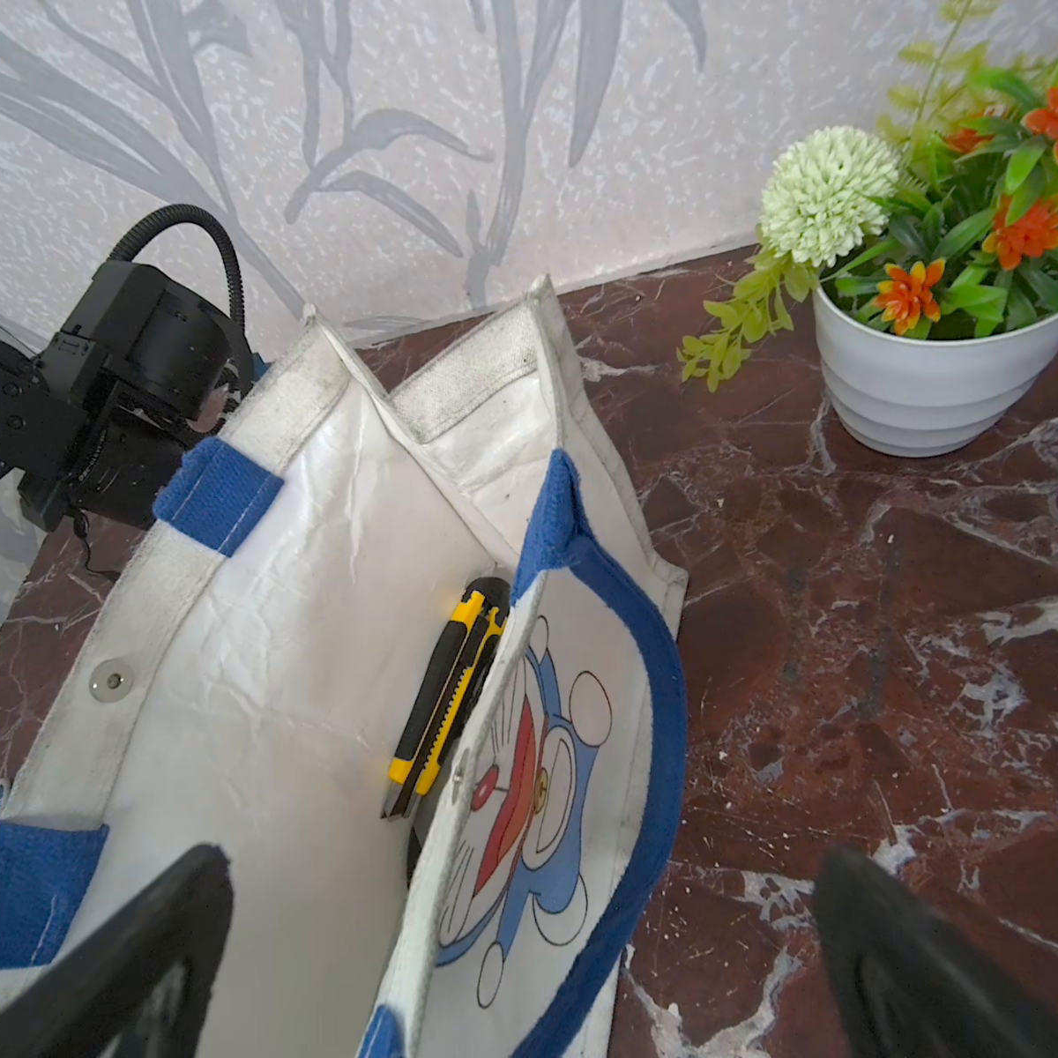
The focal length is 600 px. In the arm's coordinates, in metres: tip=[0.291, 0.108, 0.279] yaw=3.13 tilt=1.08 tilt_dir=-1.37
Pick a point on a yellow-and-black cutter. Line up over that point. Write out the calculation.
Yellow-and-black cutter: at (463, 651)
Spot straight below the gripper: (711, 925)
Error right in the picture ≈ -0.132 m
Error up in the picture ≈ 0.142 m
Picture right, in the arm's axes = (cos(yaw), sin(yaw)) = (cos(3.13), sin(3.13)) = (-1.000, 0.012)
Picture up, in the arm's axes = (-sin(yaw), cos(yaw)) = (-0.012, -1.000)
Move = error right × picture right + error up × picture up = -0.132 × (-1.000, 0.012) + 0.142 × (-0.012, -1.000) = (0.130, -0.144) m
New position = tip + move = (0.291, 0.108) + (0.130, -0.144) = (0.421, -0.036) m
Length of the move = √(0.130² + (-0.144)²) = 0.194 m
Lined up before the move (within 0.02 m)? 0.194 ≥ 0.02, so no
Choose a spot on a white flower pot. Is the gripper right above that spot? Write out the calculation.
White flower pot: at (916, 394)
Spot straight below the gripper: (711, 925)
Error right in the picture ≈ 0.150 m
Error up in the picture ≈ 0.223 m
Picture right, in the arm's axes = (cos(yaw), sin(yaw)) = (cos(3.13), sin(3.13)) = (-1.000, 0.012)
Picture up, in the arm's axes = (-sin(yaw), cos(yaw)) = (-0.012, -1.000)
Move = error right × picture right + error up × picture up = 0.150 × (-1.000, 0.012) + 0.223 × (-0.012, -1.000) = (-0.153, -0.221) m
New position = tip + move = (0.291, 0.108) + (-0.153, -0.221) = (0.138, -0.113) m
Length of the move = √((-0.153)² + (-0.221)²) = 0.269 m
Lined up (within 0.02 m)? 0.269 ≥ 0.02, so no
